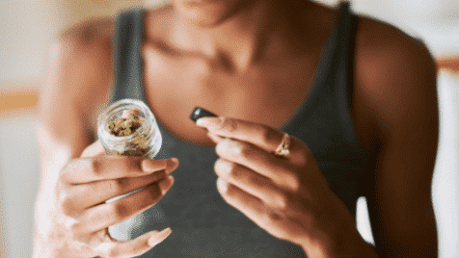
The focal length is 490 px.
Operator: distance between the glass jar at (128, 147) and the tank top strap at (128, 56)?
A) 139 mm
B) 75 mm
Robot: A
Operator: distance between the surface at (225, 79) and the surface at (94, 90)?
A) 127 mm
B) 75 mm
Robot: A
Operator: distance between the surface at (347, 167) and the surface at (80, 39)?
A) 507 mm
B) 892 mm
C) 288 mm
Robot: C
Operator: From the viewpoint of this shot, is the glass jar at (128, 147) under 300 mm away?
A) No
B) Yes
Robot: A
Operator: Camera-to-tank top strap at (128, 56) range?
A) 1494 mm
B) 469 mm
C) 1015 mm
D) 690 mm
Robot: B
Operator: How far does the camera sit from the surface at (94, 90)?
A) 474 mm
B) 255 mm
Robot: A
